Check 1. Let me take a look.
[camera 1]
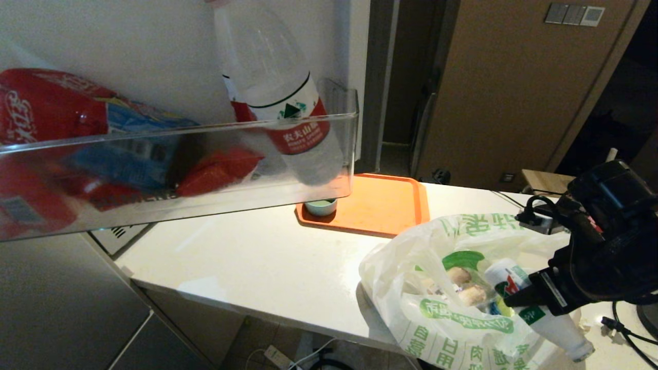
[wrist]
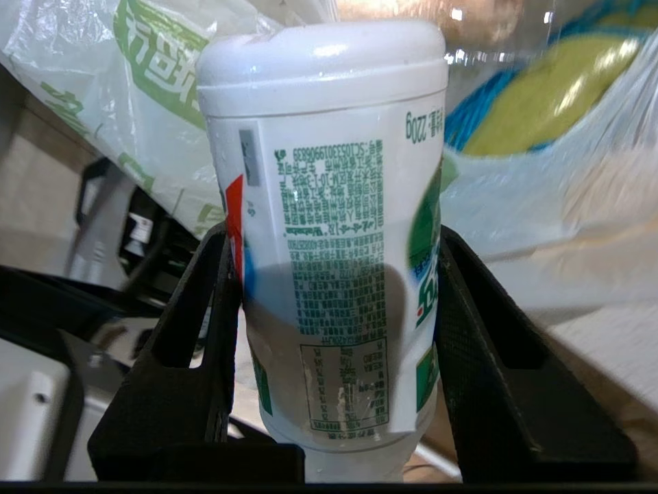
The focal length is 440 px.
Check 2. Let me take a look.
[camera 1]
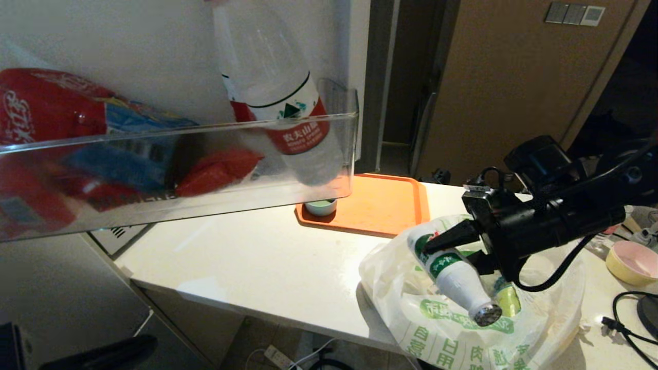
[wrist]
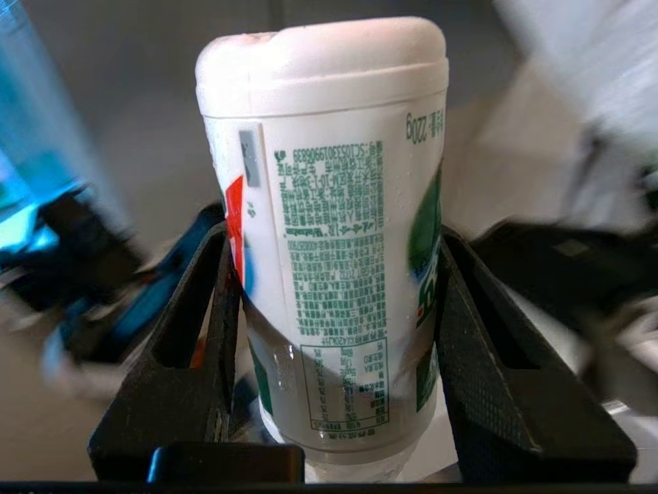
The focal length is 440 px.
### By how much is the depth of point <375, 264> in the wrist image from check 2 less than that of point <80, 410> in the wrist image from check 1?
25.4 cm

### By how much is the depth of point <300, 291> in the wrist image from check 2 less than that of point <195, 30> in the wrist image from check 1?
11.0 cm

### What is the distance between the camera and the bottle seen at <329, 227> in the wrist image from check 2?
7.4 cm

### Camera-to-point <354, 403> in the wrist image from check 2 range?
8.8 cm

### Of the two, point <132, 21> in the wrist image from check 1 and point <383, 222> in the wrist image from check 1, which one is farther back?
point <132, 21> in the wrist image from check 1

